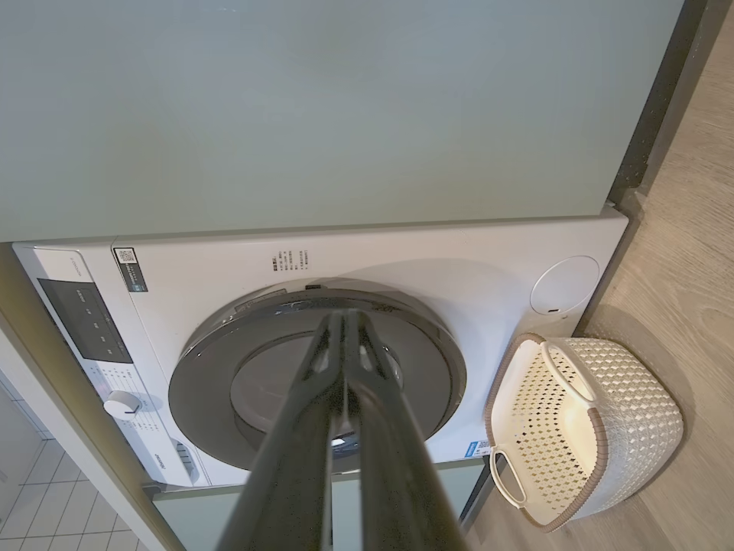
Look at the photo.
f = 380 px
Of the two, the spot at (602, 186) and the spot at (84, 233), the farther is the spot at (602, 186).
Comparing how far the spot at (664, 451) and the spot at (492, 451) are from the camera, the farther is the spot at (492, 451).
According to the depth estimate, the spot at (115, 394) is 22 in from the camera.
